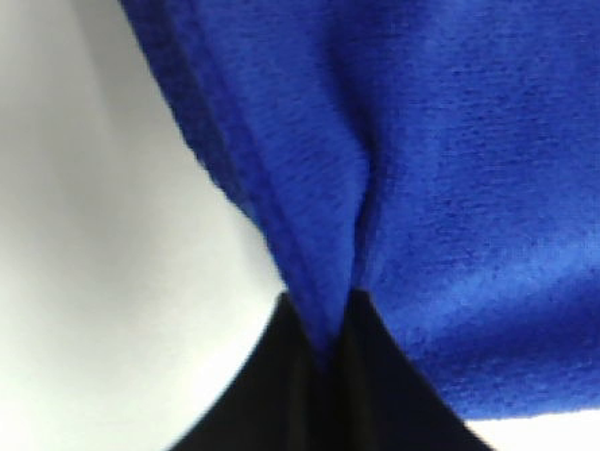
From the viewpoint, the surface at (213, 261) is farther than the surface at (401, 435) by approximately 75 millimetres.
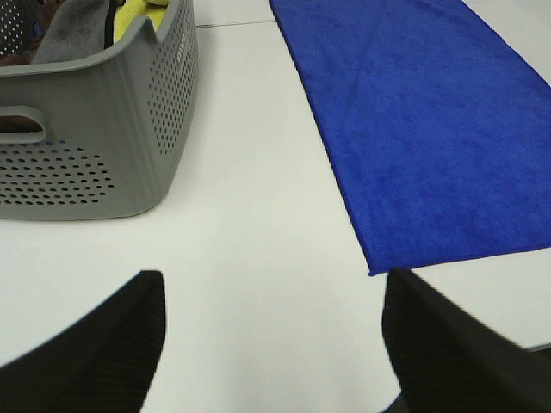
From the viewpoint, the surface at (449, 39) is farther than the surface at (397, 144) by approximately 148 millimetres.
